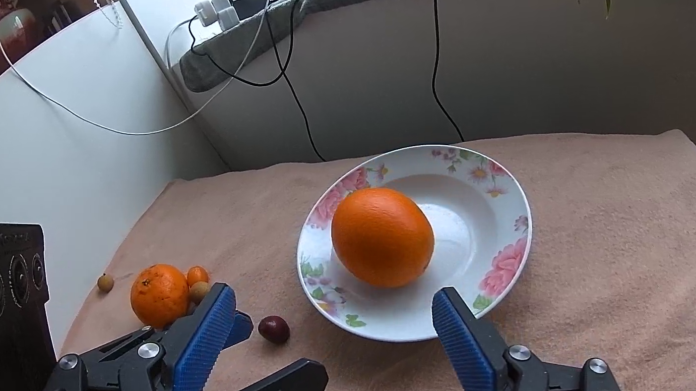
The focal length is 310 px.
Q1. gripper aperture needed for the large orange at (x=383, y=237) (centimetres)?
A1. 7.1 centimeters

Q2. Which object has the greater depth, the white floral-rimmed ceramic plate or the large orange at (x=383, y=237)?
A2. The white floral-rimmed ceramic plate

